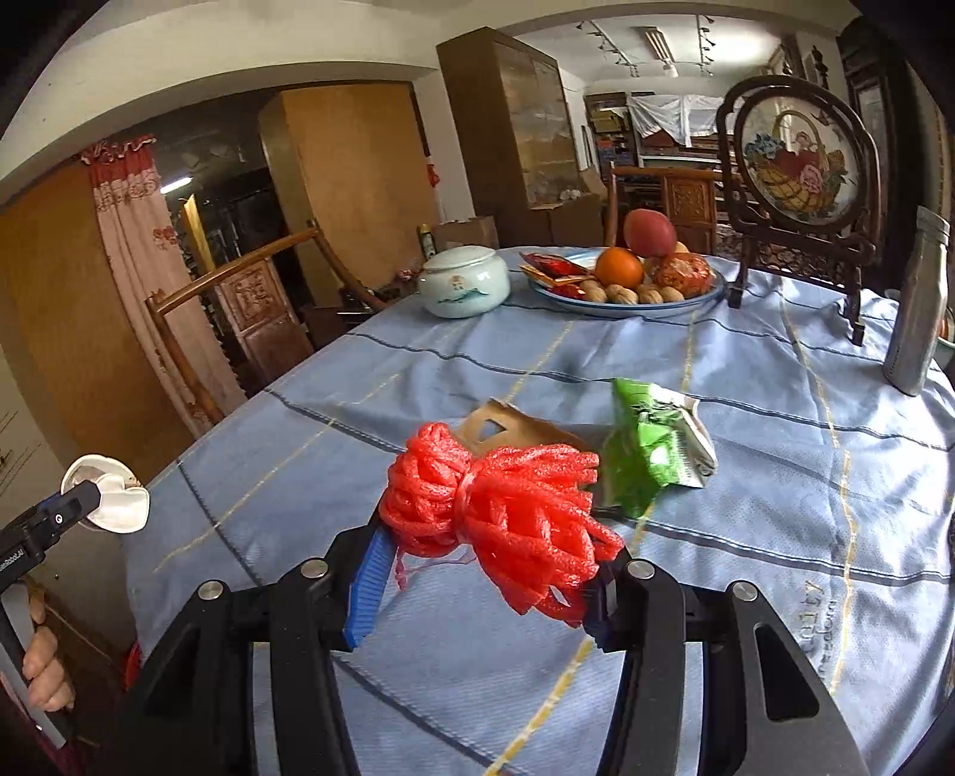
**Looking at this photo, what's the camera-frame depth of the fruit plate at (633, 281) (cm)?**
approx. 45.1 cm

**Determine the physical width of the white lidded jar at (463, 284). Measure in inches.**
approx. 5.2 in

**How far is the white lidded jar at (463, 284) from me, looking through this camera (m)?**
approx. 0.479 m

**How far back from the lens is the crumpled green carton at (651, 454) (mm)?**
approx. 183 mm

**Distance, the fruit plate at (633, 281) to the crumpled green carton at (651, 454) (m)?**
approx. 0.353 m

